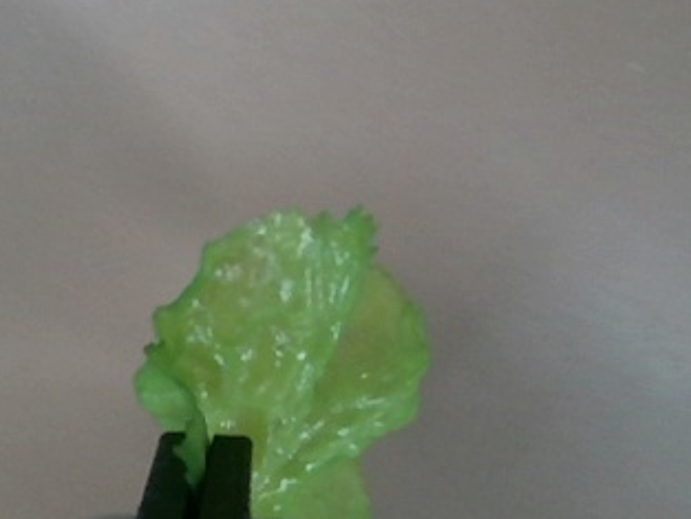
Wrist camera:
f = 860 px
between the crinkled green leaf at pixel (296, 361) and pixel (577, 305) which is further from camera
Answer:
Pixel (577, 305)
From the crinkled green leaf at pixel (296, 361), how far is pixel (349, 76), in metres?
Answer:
About 0.193 m
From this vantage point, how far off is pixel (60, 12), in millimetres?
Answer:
About 326 mm
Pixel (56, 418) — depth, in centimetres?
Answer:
About 36.1 cm
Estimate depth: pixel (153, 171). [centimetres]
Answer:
About 34.3 cm
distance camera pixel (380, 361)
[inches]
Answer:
About 7.2 in
